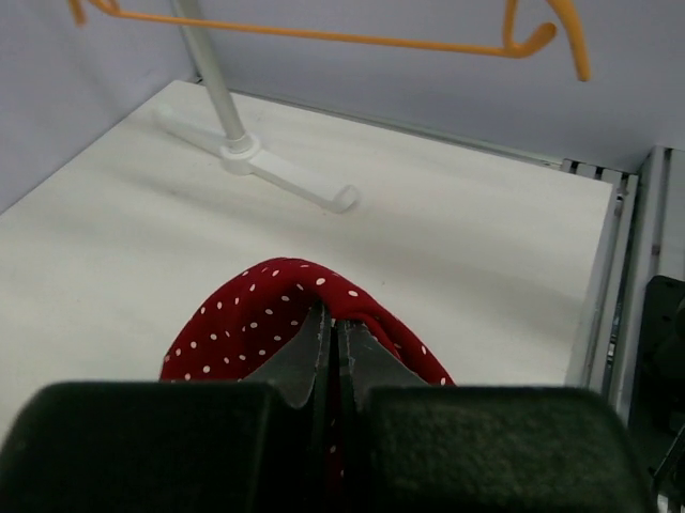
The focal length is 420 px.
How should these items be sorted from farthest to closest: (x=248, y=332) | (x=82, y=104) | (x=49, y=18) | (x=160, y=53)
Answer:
(x=160, y=53) > (x=82, y=104) > (x=49, y=18) > (x=248, y=332)

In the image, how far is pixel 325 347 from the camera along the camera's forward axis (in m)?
0.100

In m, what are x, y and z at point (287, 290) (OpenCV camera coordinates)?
(-0.021, 0.011, 0.156)

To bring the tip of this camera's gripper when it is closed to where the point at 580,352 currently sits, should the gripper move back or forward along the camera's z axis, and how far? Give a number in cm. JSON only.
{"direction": "forward", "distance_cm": 22.5}

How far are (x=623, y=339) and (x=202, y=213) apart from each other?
47.6cm

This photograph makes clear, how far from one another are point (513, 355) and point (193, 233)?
37.9cm

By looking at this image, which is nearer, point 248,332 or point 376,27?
point 248,332

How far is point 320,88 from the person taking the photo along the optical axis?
699 mm

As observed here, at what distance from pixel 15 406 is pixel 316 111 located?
1.846ft

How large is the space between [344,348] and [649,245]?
1.525 ft

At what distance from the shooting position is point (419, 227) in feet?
1.564

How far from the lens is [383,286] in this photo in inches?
17.05

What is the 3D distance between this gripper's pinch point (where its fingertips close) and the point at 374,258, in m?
0.310

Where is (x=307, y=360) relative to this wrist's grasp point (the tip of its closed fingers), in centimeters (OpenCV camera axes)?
(-0.6, 0.3, -5.8)

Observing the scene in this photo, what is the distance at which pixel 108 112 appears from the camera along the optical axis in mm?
649

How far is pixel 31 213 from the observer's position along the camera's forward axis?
555mm

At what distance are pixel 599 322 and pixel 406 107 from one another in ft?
1.375

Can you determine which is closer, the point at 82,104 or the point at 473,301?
the point at 473,301

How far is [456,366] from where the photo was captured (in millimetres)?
375

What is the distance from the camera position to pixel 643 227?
448mm

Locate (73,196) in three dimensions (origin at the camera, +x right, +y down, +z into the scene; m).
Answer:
(-0.373, -0.089, 0.569)

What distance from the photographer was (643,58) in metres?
0.459

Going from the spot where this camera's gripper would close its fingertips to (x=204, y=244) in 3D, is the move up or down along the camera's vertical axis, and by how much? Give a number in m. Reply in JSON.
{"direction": "up", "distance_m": 0.038}

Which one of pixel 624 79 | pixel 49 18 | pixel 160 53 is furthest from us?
pixel 160 53

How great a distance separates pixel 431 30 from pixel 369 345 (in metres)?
0.558

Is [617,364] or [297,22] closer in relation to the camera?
[617,364]

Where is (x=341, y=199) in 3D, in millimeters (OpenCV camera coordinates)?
(-3, -71, 489)
